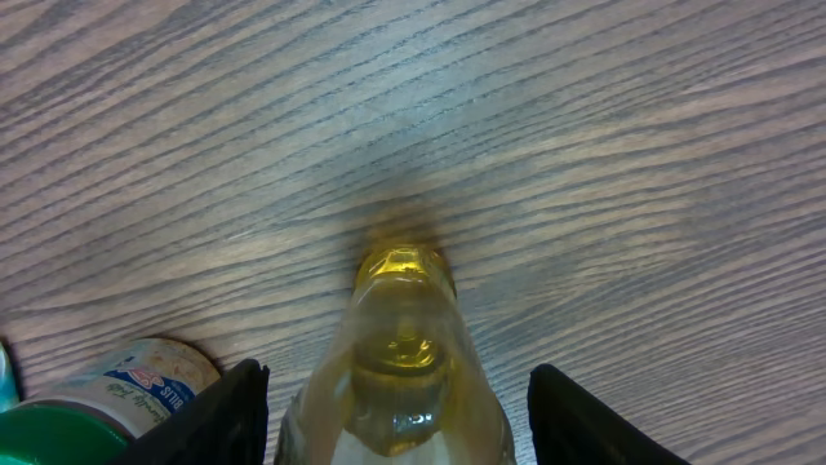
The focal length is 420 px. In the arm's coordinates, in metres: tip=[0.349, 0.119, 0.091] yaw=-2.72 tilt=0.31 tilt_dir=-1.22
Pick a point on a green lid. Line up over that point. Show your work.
Green lid: at (53, 434)
Going straight down, the gripper lands at: (404, 280)
Error right in the picture ~ -0.104 m
Error up in the picture ~ -0.030 m
Picture right, in the arm's axes = (cos(yaw), sin(yaw)) = (cos(-2.72), sin(-2.72)) = (-0.912, -0.409)
Picture up, in the arm's axes = (-sin(yaw), cos(yaw)) = (0.409, -0.912)
Move = error right * picture right + error up * picture up = -0.104 * (-0.912, -0.409) + (-0.030) * (0.409, -0.912) = (0.083, 0.070) m
Target = tip + move = (0.349, 0.119) + (0.083, 0.070) = (0.432, 0.189) m
Distance to move = sqrt(0.083**2 + 0.070**2) = 0.109 m
Lined up before the move (within 0.02 m)? 0.109 >= 0.02, so no
